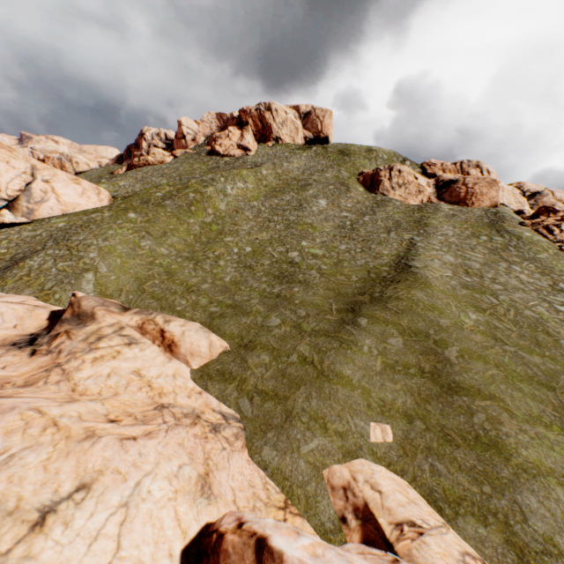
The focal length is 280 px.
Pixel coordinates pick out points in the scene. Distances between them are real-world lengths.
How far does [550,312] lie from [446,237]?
561 inches

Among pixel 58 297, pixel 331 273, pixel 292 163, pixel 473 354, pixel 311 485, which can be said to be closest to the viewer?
pixel 311 485

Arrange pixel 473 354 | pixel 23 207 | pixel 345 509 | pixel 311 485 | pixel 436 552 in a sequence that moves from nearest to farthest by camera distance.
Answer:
1. pixel 436 552
2. pixel 345 509
3. pixel 311 485
4. pixel 473 354
5. pixel 23 207

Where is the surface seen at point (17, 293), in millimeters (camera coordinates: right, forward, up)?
(-20410, 21734, -917)

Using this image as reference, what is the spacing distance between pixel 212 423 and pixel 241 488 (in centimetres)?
341

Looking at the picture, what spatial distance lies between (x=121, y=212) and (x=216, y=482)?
3349cm

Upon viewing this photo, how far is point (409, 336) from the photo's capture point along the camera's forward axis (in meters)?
19.1

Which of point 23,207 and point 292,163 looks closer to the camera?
point 23,207

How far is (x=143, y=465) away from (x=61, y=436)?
7.83ft

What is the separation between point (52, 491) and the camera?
6.67 m

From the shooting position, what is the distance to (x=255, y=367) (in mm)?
17000

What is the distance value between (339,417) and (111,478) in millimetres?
9879

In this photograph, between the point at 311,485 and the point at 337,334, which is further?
the point at 337,334

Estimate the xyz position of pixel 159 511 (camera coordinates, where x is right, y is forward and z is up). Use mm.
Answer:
(-3264, 7488, -6096)

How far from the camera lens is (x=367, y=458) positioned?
12.2m

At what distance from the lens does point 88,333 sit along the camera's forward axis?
16062 millimetres

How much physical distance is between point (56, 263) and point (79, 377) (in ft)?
56.0

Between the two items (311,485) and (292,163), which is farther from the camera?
(292,163)

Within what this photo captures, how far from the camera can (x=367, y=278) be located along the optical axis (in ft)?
89.7

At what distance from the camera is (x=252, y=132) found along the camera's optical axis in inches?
2980

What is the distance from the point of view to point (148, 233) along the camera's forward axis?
32.2 m

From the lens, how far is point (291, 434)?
12961 mm

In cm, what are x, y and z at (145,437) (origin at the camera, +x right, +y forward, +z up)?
(-444, 919, -507)
